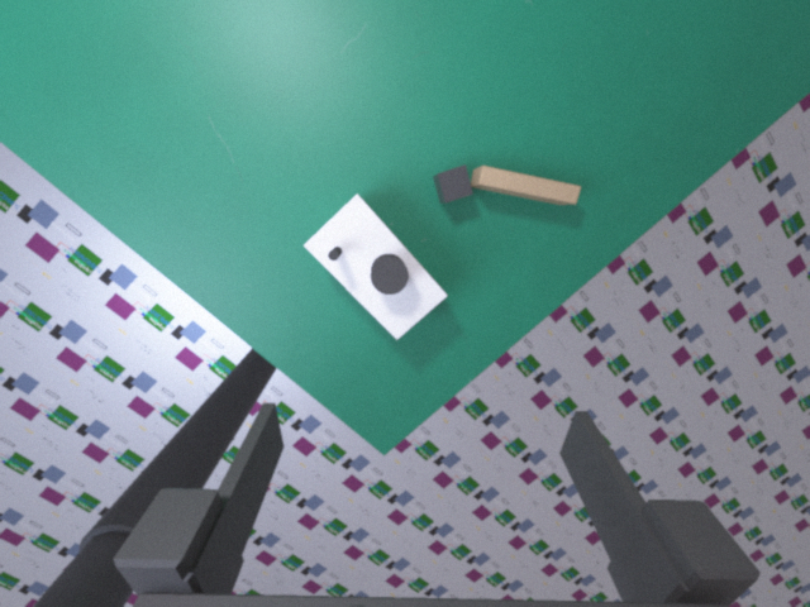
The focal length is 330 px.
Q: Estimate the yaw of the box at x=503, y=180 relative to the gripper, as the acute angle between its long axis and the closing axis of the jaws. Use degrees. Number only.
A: 8
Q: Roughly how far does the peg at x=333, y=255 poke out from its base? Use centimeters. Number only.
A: 3.1
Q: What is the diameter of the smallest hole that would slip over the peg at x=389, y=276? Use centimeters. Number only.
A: 3.2
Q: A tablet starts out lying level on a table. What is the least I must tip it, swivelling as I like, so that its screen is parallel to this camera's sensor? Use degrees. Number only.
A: 17
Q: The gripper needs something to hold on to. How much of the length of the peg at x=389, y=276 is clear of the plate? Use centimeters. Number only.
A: 2.5
